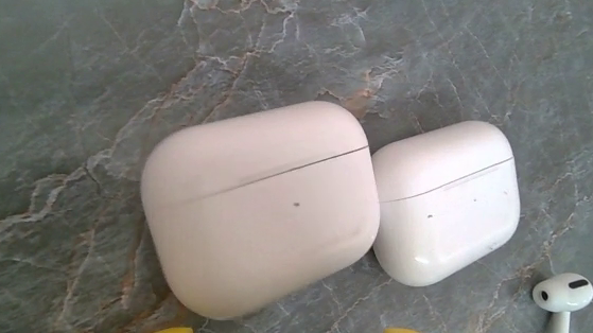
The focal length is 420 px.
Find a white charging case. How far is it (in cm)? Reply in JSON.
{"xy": [447, 181], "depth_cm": 12.1}
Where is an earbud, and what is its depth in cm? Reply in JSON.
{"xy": [567, 293], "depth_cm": 16.7}
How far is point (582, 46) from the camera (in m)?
0.20
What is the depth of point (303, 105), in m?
0.10
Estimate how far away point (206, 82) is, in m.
0.11
